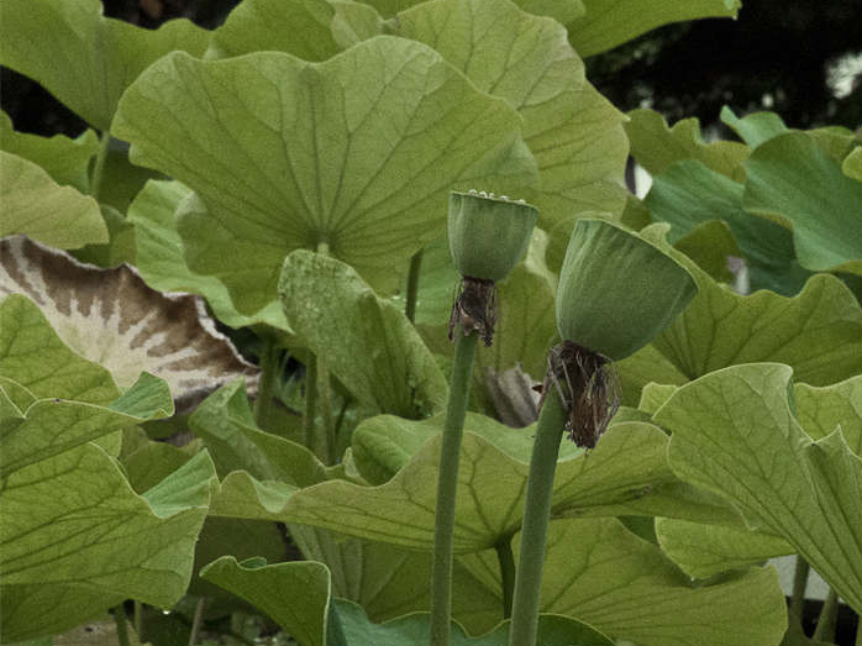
**Give me the width of the lotus seed pod located at x=618, y=289, please. (Unit: centimeters) Roughly is fine.**
roughly 9 cm

**Can u tell how long the large green lotus leaf located at x=483, y=488 is
(Unit: centimeters) Roughly is fine.**
Somewhere around 45 cm.

**For the lotus seed pod located at x=618, y=289 and the large green lotus leaf located at x=483, y=488, which is farther from the camera?**
The large green lotus leaf is deeper.

